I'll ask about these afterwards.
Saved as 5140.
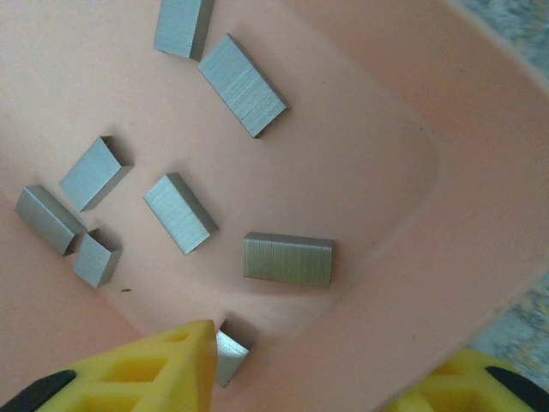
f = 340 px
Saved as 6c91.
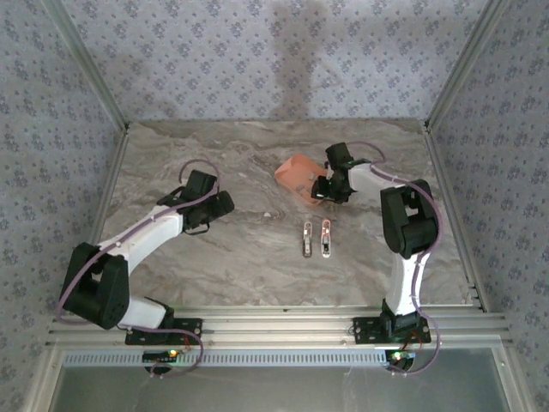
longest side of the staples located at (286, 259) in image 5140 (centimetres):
2.5
